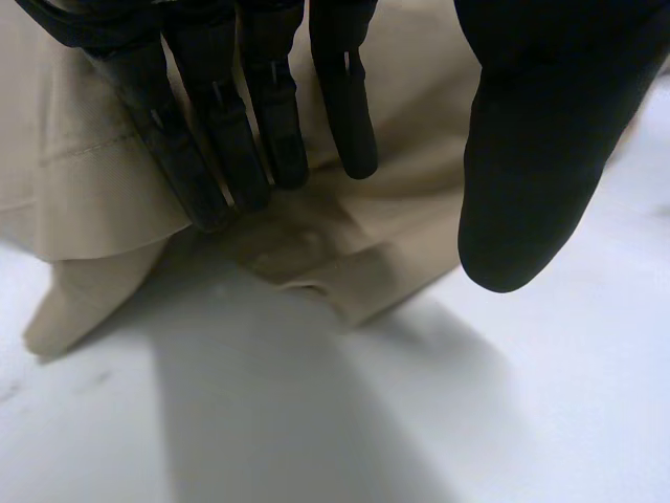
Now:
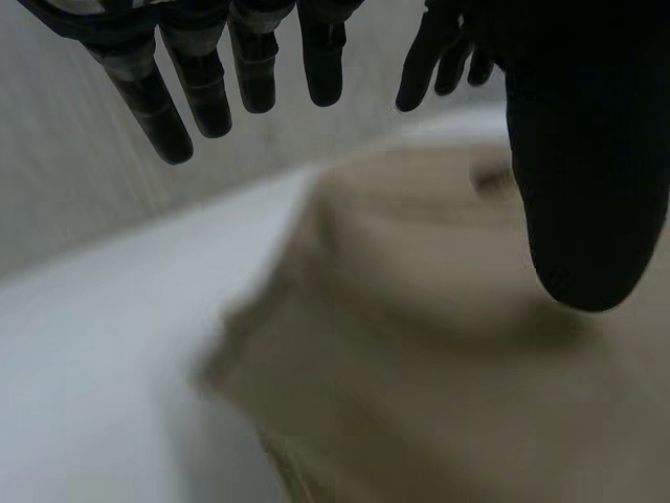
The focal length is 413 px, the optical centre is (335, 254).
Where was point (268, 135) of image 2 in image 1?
out of view
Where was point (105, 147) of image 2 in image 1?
out of view
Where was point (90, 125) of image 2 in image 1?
out of view
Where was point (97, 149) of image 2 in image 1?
out of view
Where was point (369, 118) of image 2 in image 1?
out of view
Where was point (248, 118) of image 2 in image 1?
out of view
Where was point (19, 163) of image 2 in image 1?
out of view
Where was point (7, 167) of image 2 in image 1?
out of view
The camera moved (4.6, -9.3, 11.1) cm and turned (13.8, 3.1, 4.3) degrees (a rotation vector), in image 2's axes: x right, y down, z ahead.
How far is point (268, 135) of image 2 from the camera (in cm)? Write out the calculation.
In image 1: out of view, so can't triangulate
Depth by eye: about 66.3 cm
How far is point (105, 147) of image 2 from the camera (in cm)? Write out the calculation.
In image 1: out of view, so can't triangulate
Depth by eye: about 54.3 cm
